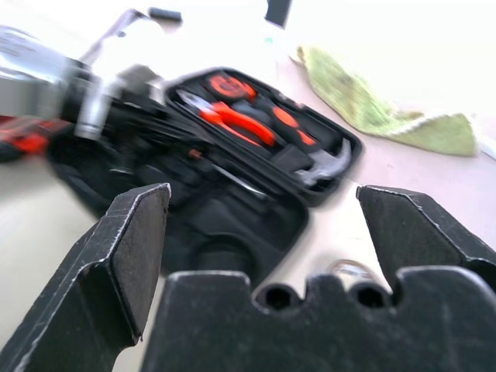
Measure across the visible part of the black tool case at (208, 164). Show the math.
Real size ≈ 19.6 cm
Edges: (122, 98), (300, 234)
Size in pixels = √((300 − 122)² + (234 − 98)²) = 224 px
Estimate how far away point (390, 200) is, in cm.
8.1
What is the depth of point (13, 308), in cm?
19.8
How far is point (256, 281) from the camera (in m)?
0.223
